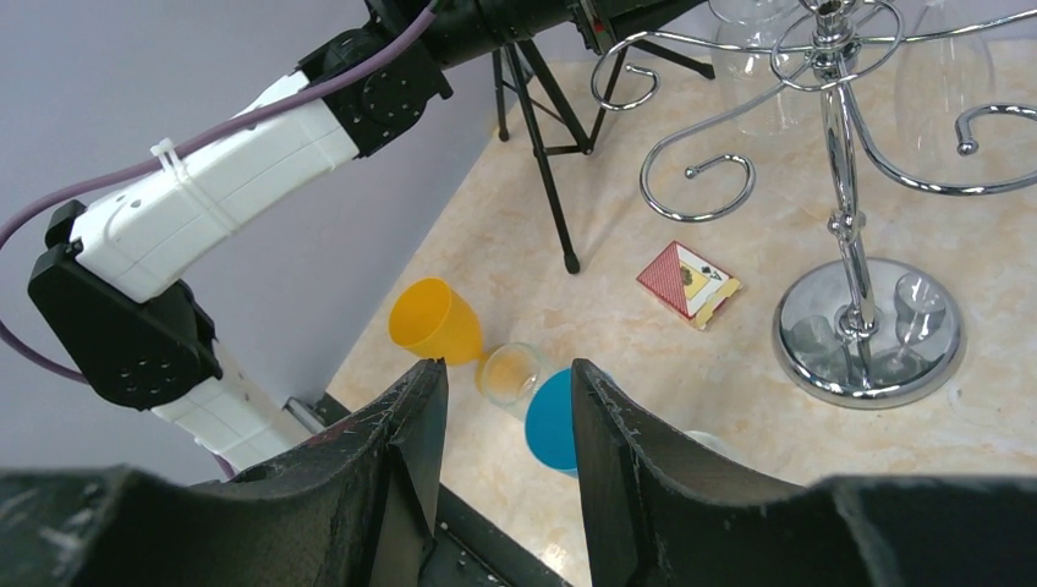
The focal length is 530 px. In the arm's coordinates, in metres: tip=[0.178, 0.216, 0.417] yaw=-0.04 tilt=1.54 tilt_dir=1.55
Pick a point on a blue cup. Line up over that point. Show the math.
Blue cup: at (549, 416)
Where the gripper would land: below the image
Error right in the image ≈ -0.102 m
Error up in the image ≈ 0.110 m
Image right, in the arm's axes = (cos(yaw), sin(yaw)) = (cos(-0.04), sin(-0.04)) = (0.999, -0.040)
Image up, in the arm's axes = (-sin(yaw), cos(yaw)) = (0.040, 0.999)
Move = error right × image right + error up × image up = -0.102 × (0.999, -0.040) + 0.110 × (0.040, 0.999) = (-0.097, 0.114) m
New position = tip + move = (0.178, 0.216) + (-0.097, 0.114) = (0.081, 0.330) m
Distance to move = √((-0.097)² + 0.114²) = 0.150 m
Lined up to begin with (within 0.02 m)? 0.150 ≥ 0.02, so no
